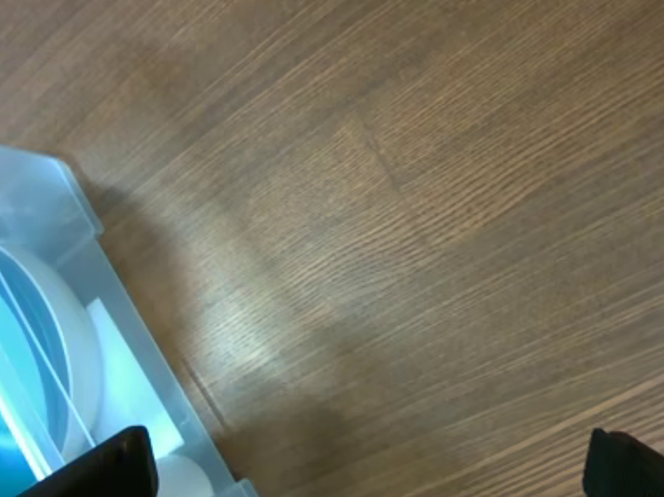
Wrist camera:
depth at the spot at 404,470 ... 13.7 inches
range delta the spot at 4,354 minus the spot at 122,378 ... -4.8 inches
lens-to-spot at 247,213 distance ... 14.8 inches
